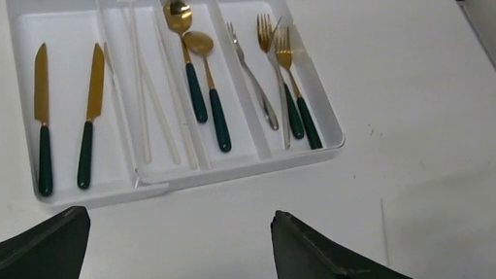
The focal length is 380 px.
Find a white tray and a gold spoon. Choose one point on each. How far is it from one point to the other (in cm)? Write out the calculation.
White tray: at (67, 19), depth ≈ 48.6 cm
Gold spoon: at (198, 42), depth ≈ 50.6 cm
Gap across the image ≈ 17.0 cm
Depth gap = 50.6 - 48.6 = 2.0 cm
Distance = √(gap across the image² + depth gap²) = √(17.0² + 2.0²) = 17.1 cm
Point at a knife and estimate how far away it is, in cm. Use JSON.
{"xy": [94, 95], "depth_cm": 45.4}
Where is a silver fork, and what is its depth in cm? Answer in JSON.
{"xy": [267, 108], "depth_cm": 49.9}
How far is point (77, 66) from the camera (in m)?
0.467
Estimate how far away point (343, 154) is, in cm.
51.4
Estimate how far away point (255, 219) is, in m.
0.454
